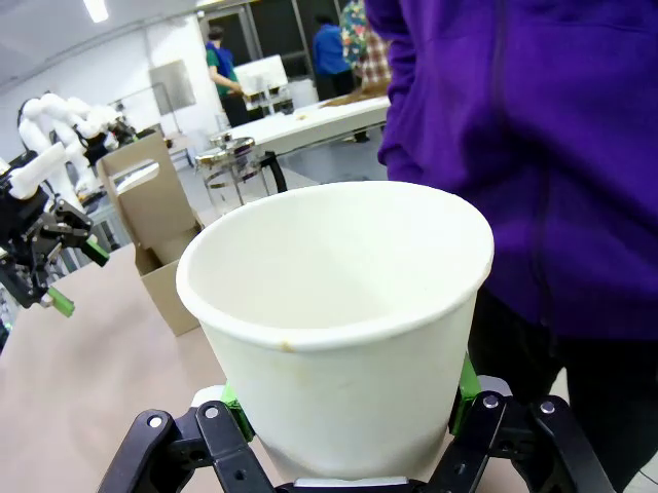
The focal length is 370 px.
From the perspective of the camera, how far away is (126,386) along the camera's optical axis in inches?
14.29

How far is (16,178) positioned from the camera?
26.3 cm

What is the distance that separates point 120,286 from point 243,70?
4.517 metres

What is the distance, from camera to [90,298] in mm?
573

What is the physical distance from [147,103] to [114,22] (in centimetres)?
148.8

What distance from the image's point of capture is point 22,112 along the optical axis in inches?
54.22

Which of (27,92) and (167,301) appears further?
(27,92)

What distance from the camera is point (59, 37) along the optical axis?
361.0cm

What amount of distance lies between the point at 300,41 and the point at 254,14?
93.6 centimetres

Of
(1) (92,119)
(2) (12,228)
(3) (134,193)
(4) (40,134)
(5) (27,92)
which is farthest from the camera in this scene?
(5) (27,92)

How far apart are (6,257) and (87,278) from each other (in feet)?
1.211

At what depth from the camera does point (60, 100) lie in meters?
1.550

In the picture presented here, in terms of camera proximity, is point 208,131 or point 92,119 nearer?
point 92,119

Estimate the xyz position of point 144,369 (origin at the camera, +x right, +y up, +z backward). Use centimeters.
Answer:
(-21.2, -13.1, -38.3)

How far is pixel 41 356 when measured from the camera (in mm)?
448

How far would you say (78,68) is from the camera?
174.67 inches

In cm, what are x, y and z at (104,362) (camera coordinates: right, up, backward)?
(-28.8, -13.7, -41.0)

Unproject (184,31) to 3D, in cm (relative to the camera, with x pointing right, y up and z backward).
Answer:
(-230.0, 358.3, -494.5)

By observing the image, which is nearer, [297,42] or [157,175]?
[157,175]

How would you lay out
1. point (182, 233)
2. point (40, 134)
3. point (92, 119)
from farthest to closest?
point (92, 119) → point (40, 134) → point (182, 233)

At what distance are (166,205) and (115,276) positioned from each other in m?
0.278

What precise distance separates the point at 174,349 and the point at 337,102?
5.454 ft

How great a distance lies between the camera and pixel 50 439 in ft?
0.989
